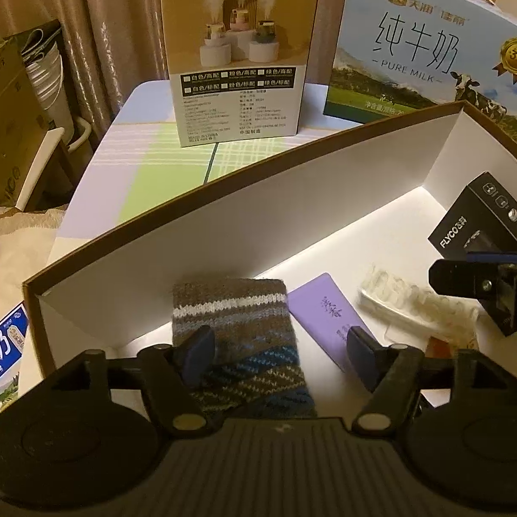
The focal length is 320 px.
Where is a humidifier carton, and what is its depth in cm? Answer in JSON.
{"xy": [240, 62], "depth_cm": 24.6}
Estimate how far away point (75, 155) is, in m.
1.048
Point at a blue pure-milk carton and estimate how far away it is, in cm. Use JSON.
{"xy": [439, 58], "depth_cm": 26.2}
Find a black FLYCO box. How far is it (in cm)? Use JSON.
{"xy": [490, 219], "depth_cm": 20.7}
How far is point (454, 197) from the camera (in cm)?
28.3
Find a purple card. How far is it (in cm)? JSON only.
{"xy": [324, 316], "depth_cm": 22.1}
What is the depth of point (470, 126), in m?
0.227
